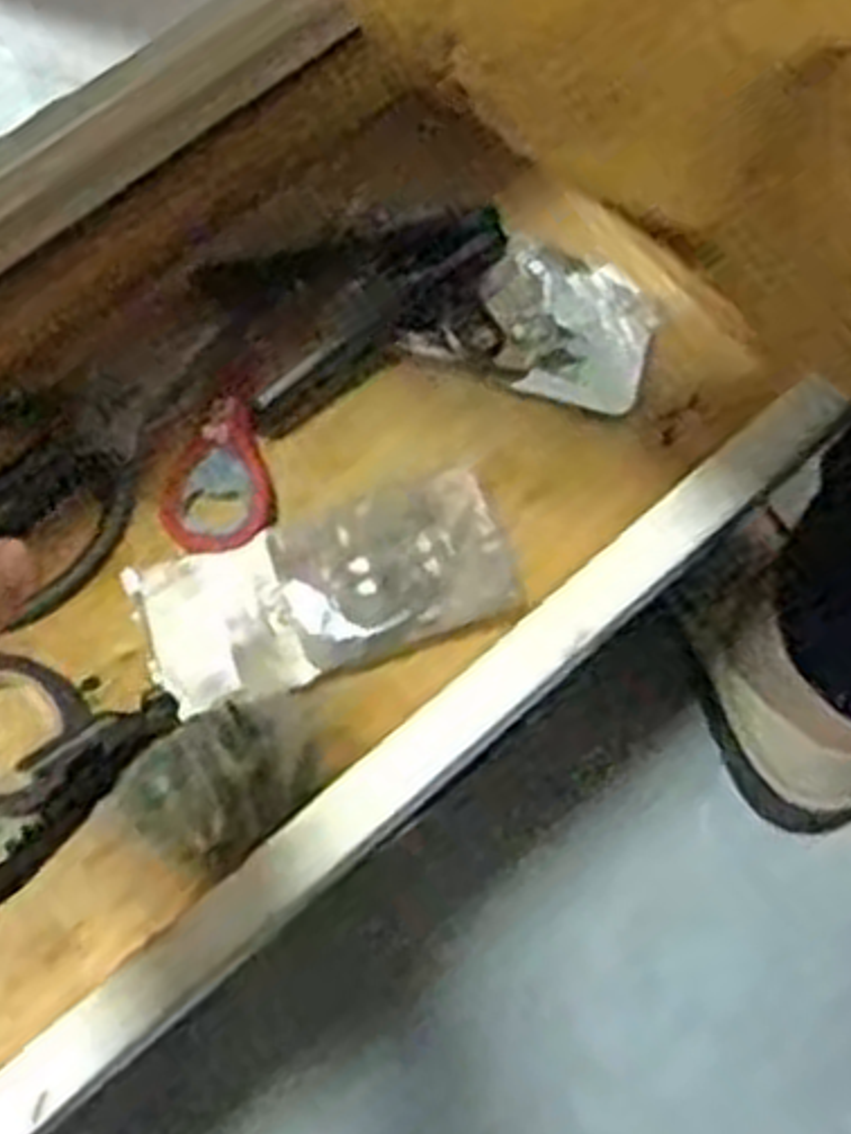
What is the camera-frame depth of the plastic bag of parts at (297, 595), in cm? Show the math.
Edge pixels: (150, 652), (506, 536)
True size across the line of sight ~ 16.0 cm
Size in pixels = sqrt((506 - 150)**2 + (652 - 536)**2) = 374 px
Focal length ~ 1610 px
Distance from the camera = focal length * true size / size in pixels = 1610 * 16.0 / 374 = 68.9 cm
